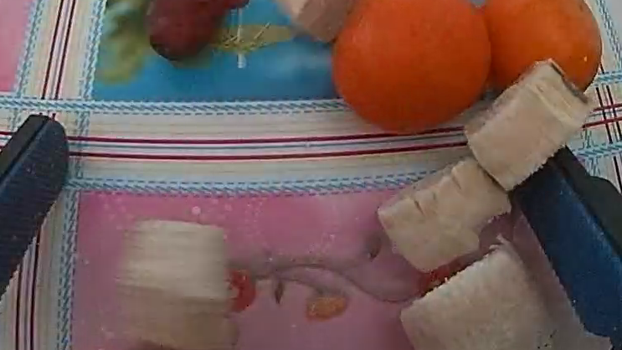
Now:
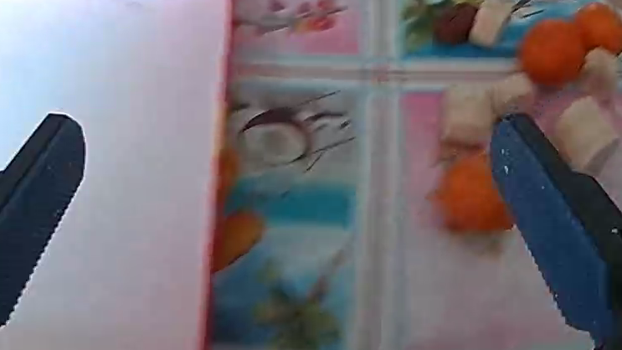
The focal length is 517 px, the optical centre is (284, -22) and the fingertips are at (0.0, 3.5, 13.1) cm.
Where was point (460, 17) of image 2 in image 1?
out of view
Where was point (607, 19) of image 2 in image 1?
[555, 18]
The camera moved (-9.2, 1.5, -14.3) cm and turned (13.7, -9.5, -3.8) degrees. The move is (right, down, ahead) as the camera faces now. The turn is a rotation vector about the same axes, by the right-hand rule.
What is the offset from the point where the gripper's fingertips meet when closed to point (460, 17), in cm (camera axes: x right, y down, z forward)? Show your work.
Same point in image 1: out of view, so can't triangulate
Estimated depth: about 25.7 cm
Right of the camera: about 9.1 cm
Down from the camera: about 2.0 cm
From the fingertips = (right, down, depth) - fingertips = (9.1, 2.0, 25.7) - (0.0, 3.5, 13.1) = (9.1, -1.5, 12.6) cm
Would closing now pinch that exact spot? no
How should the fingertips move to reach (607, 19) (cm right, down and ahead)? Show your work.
Same point in image 1: (555, 18)
Lens distortion: significant, but it mostly cancels in the depth
Without the rotation = (555, 18) rotated by (-13.7, 9.5, 3.8) degrees = (688, 185)
Shift in y = 185 - 19 = 166 px
Pixels from centre = 185 - (-22) = 207 px
Depth = (focal length * move down - pixels from centre * move ahead) / shift = (517 * 1.5 - 207 * (-14.3)) / 166 = (775.5 - (-2960.1)) / 166 = 3735.6 / 166 = 22.5 cm
Right of the camera: about 16.4 cm
Down from the camera: about 2.1 cm
From the fingertips = (right, down, depth) - fingertips = (16.4, 2.1, 22.5) - (0.0, 3.5, 13.1) = (16.4, -1.4, 9.4) cm
Would closing now pinch that exact spot? no
